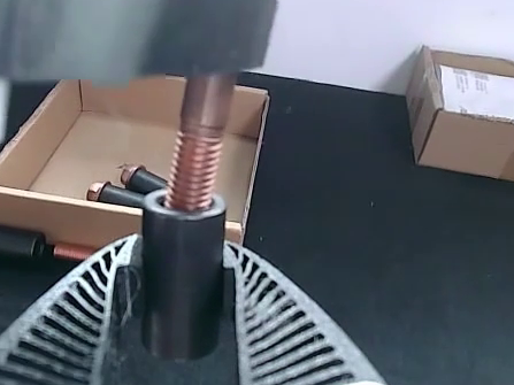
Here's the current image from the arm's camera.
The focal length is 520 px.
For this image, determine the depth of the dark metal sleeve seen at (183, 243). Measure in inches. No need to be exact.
I'd estimate 4 in.
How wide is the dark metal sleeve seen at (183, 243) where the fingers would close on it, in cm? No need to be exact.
I'd estimate 2 cm.
